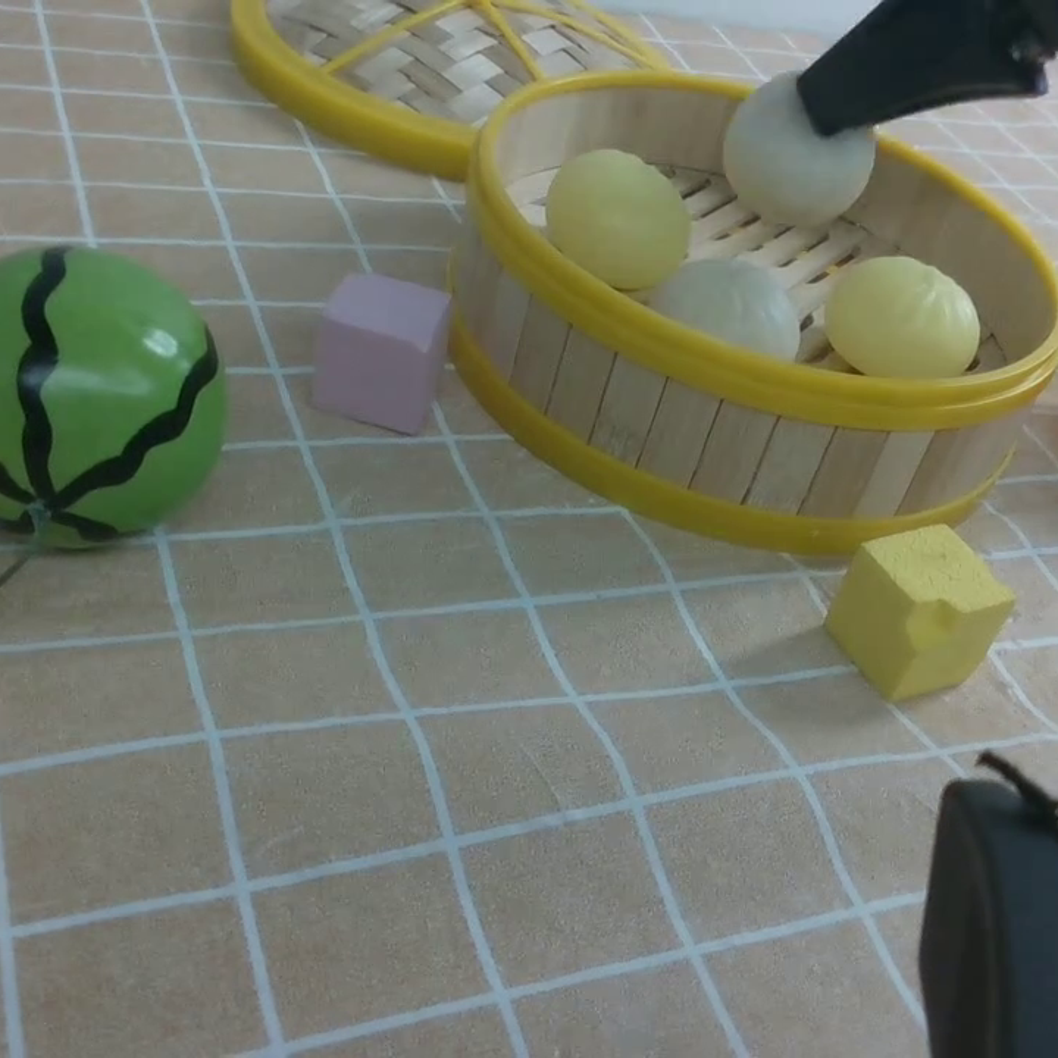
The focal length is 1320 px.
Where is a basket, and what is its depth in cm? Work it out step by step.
Pixel: (792, 457)
Edges: (467, 212), (1021, 424)
Apparent span = √((1021 − 467)² + (424 − 212)²) = 593 px
True span ≈ 19.7 cm
Depth = focal length × true span ÷ apparent span = 1320 × 19.7 ÷ 593 = 43.9 cm
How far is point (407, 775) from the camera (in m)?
0.33
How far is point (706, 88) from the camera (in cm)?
55.0
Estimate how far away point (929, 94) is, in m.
0.43
